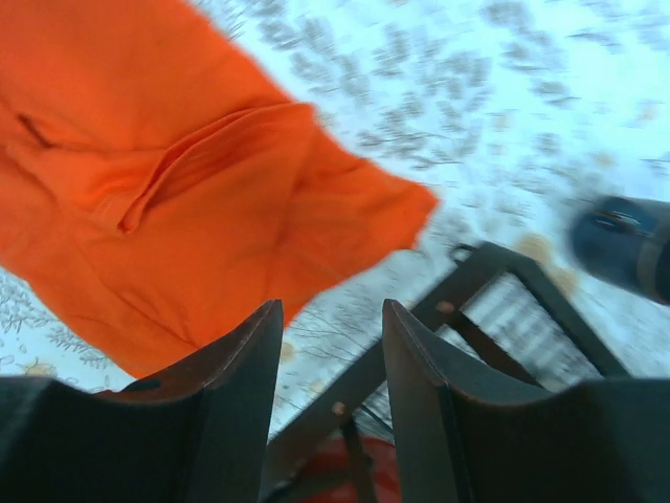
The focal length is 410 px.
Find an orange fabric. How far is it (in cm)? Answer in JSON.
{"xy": [175, 196], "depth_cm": 26.2}
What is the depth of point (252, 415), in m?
0.097
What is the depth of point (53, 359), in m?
0.296
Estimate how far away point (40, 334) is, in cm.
29.0
